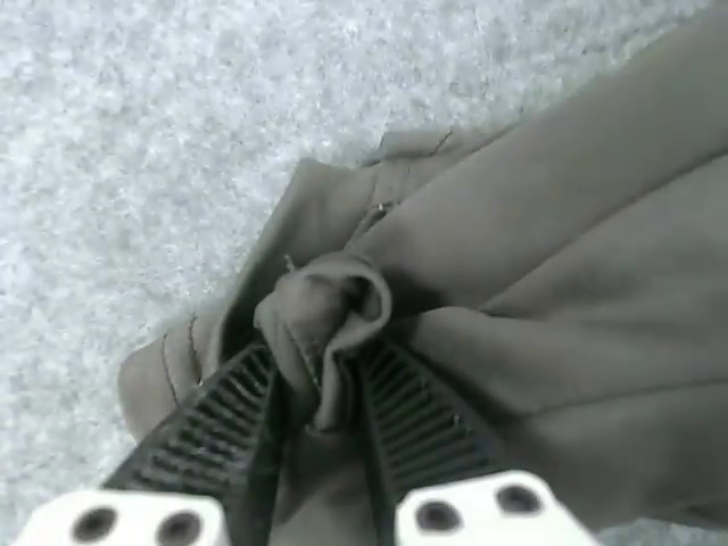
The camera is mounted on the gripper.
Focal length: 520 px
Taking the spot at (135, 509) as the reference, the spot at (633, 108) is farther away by 45 millimeters.
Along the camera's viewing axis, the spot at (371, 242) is 123 millimeters out.
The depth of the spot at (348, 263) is 115 millimeters.
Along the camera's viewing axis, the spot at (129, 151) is 135 millimeters out.
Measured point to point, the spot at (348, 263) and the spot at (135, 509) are 62 millimeters apart.
